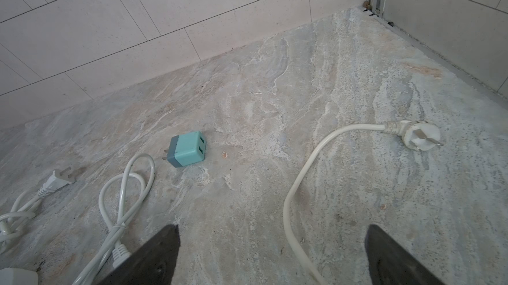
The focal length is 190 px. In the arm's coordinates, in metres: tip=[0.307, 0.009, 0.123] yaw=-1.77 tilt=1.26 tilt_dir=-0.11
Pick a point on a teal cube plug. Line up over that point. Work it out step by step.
Teal cube plug: pixel (187, 145)
Going straight down, the gripper lands at: (299, 279)
Gap right in the image ≈ -0.136 m
Gap up in the image ≈ 0.146 m
Image right, in the arm's axes = (cos(yaw), sin(yaw)) = (cos(-1.77), sin(-1.77)) = (-0.198, -0.980)
Image up, in the arm's axes = (-sin(yaw), cos(yaw)) = (0.980, -0.198)
Move = gap right * image right + gap up * image up = -0.136 * (-0.198, -0.980) + 0.146 * (0.980, -0.198) = (0.170, 0.104) m
Goal = tip + move = (0.307, 0.009) + (0.170, 0.104) = (0.477, 0.113) m
Length of the move = sqrt(0.170^2 + 0.104^2) = 0.199 m
Already lined up (within 0.02 m)? 0.199 >= 0.02, so no
